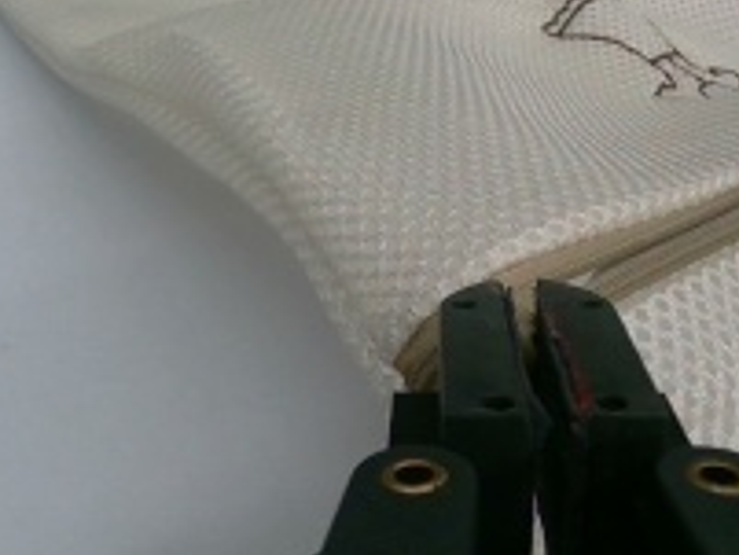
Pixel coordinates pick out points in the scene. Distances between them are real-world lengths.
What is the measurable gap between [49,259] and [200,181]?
5.6cm

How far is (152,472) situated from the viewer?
20.4 centimetres

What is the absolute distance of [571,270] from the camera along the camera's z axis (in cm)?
16.8

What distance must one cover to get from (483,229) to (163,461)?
10.2 centimetres

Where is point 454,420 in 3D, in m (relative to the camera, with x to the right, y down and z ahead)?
(0.009, 0.014, 0.080)

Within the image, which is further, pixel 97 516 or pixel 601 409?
pixel 97 516

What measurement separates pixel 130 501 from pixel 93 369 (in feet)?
0.138

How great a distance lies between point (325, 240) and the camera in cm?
17.5

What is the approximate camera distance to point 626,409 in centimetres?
7.8

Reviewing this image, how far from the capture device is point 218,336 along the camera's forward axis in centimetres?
23.5

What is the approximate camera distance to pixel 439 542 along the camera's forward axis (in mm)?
63

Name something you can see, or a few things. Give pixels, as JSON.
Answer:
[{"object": "bag", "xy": [398, 141]}]

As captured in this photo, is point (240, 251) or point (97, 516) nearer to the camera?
point (97, 516)

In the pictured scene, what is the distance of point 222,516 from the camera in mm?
198

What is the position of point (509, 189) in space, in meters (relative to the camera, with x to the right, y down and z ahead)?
(0.033, -0.020, 0.183)

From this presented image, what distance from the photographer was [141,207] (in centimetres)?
26.8

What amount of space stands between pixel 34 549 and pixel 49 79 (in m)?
0.185

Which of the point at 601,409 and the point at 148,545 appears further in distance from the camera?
the point at 148,545
